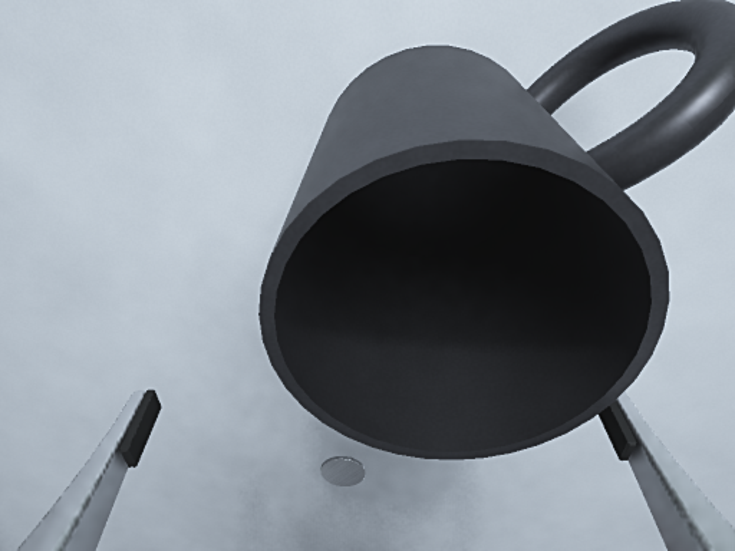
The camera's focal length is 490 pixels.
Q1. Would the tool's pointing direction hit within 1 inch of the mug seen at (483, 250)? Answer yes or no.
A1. no

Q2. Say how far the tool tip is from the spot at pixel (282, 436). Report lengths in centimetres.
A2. roughly 15.7 centimetres

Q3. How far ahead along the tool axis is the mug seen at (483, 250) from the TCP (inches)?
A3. roughly 2.8 inches

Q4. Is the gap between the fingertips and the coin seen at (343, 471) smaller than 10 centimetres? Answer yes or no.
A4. no

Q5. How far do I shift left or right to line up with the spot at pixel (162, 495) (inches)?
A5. left: 4.9 inches

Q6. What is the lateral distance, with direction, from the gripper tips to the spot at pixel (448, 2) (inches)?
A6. right: 0.9 inches

